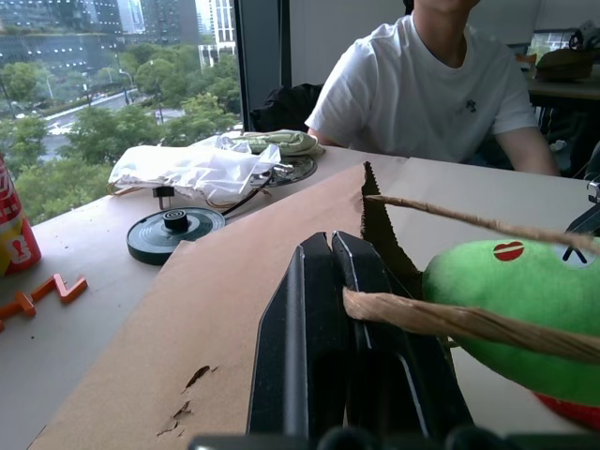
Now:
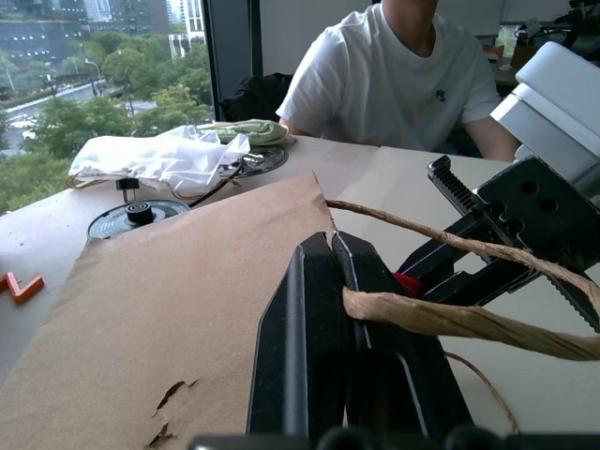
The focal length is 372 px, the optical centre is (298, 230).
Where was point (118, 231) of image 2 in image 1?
[155, 237]
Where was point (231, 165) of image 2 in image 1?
[261, 174]
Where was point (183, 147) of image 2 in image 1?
[216, 157]
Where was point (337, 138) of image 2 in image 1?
[366, 148]
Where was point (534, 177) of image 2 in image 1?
moved
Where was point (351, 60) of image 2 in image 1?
[380, 71]
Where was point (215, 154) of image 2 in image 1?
[247, 164]
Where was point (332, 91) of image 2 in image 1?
[361, 102]
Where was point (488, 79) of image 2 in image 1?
[521, 89]
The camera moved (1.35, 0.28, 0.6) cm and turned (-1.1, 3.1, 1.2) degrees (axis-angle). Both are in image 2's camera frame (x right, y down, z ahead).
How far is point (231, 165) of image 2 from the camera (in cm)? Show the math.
Match in image 1: (261, 174)
Lens distortion: small
Without the rotation = (261, 174) rotated by (1.1, -3.1, -1.2) degrees = (239, 167)
Disparity in x = 239 - 231 = 8 px, too small to triangulate
Depth by eye ≈ 52.6 cm
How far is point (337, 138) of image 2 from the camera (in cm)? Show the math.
Match in image 1: (366, 148)
Lens distortion: small
Without the rotation = (366, 148) rotated by (1.1, -3.1, -1.2) degrees = (344, 140)
Disparity in x = 344 - 337 = 7 px, too small to triangulate
Depth by eye ≈ 87.8 cm
